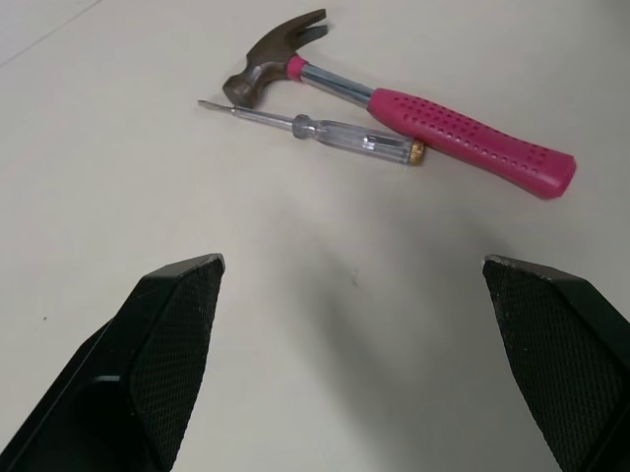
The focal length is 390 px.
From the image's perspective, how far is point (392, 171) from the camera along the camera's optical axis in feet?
0.634

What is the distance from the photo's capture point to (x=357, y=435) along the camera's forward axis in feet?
0.504

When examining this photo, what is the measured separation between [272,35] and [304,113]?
0.052 metres

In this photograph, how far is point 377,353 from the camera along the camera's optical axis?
0.165 meters

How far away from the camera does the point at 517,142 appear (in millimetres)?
177

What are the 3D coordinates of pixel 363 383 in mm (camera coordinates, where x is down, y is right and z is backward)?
(62, 20, -161)

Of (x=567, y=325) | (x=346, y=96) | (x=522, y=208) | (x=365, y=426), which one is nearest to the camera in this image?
(x=567, y=325)

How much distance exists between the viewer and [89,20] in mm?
275

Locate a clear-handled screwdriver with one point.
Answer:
(325, 131)

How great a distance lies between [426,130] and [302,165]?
0.211 feet

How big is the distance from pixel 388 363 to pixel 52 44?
0.310 meters

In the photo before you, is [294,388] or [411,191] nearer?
[294,388]

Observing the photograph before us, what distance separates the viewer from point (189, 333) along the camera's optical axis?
7.6 cm

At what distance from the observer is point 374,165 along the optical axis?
0.643ft

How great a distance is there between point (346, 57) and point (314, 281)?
0.133m

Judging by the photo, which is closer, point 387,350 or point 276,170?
point 387,350

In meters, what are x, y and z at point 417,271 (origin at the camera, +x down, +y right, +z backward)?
(0.017, 0.046, -0.174)

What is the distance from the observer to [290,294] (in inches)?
7.07
